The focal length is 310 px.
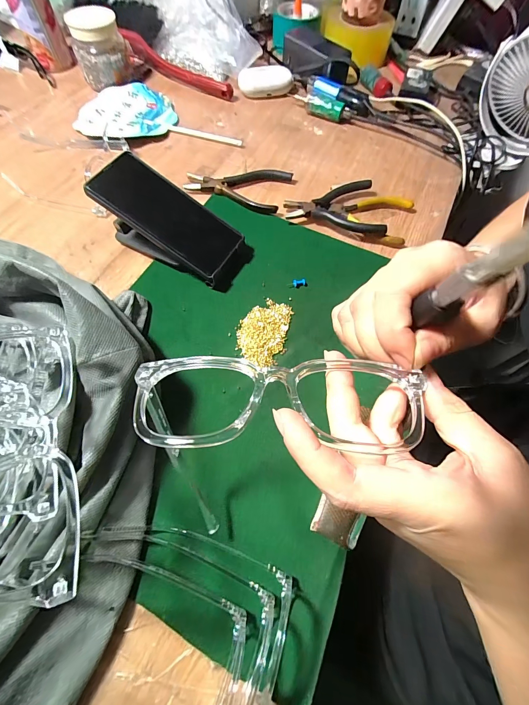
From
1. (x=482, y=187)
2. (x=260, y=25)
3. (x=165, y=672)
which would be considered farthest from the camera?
(x=260, y=25)

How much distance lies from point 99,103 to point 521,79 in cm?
62.8

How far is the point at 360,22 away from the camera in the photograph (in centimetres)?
54.2

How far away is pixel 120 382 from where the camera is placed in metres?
0.233

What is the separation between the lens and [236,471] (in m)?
0.276

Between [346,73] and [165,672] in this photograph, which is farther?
[346,73]

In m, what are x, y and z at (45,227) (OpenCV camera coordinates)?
(-0.282, -0.161, 0.396)

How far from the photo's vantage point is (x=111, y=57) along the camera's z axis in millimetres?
497

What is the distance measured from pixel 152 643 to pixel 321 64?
769mm

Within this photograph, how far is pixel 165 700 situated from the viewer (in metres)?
0.212

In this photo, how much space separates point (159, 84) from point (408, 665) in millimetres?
926

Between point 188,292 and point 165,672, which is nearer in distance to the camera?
point 165,672

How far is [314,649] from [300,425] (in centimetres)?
20.9

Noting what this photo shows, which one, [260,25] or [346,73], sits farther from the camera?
[260,25]

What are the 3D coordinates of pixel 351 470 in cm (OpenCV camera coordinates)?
(3.4, 4.6, 11.9)

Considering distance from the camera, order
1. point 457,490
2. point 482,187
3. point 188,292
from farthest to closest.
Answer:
point 482,187 > point 188,292 > point 457,490

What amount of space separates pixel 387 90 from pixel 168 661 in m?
0.784

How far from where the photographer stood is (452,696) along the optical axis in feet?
0.951

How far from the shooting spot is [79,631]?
0.692 ft

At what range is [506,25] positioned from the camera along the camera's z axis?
2.027 ft

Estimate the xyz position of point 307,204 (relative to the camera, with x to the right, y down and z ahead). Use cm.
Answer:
(5.5, -19.1, 39.6)

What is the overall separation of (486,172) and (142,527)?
64.2 cm

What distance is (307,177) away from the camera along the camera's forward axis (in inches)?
17.46
